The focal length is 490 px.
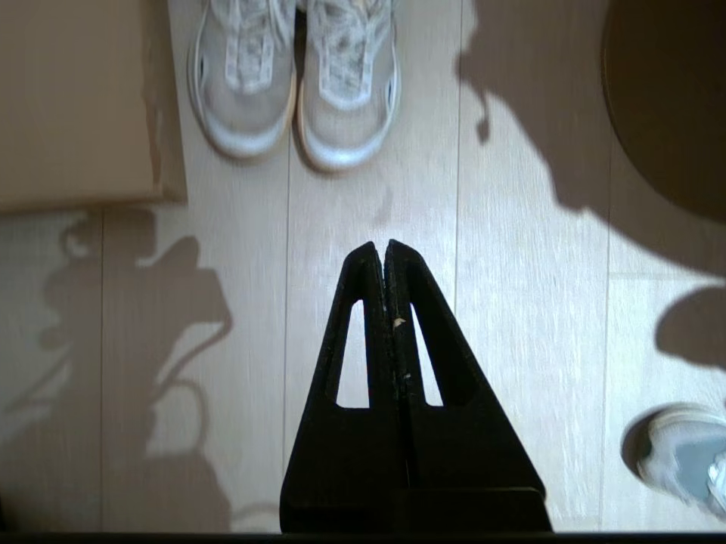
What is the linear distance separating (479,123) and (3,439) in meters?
0.703

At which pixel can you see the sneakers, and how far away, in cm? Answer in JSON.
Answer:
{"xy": [286, 84], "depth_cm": 57.7}

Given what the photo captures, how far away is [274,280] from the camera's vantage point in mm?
602

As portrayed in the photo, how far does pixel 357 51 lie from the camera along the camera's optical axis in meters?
0.566

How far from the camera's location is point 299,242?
0.606m

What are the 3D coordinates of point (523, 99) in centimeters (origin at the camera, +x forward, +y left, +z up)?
(65.8, -21.4, 23.1)

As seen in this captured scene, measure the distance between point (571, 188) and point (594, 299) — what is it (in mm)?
155

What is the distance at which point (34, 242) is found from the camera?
21.48 inches

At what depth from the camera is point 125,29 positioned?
0.555 m

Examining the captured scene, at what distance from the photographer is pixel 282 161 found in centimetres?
59.9

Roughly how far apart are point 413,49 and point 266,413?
500 mm

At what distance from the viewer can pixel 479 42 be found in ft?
2.119

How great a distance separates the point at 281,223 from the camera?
0.601 meters

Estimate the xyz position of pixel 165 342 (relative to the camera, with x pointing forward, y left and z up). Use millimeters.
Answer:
(577, 239, -85)

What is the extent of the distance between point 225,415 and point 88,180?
32.4 centimetres

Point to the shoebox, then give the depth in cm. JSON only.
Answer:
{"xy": [7, 97], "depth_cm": 53.0}
